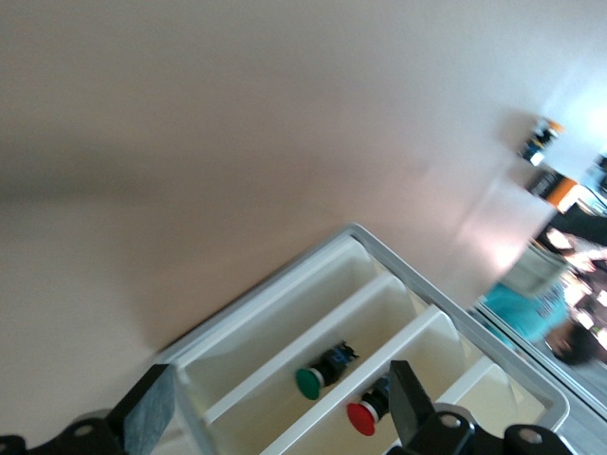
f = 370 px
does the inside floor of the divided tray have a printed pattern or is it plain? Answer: It's plain, with no printed pattern.
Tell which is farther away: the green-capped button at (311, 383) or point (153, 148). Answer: the green-capped button at (311, 383)
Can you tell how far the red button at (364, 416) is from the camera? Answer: 15.3 inches
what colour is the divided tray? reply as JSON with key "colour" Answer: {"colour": "white"}
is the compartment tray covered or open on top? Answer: The tray is open on top.
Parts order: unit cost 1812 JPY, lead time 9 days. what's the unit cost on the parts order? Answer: The unit cost is 1812 JPY.
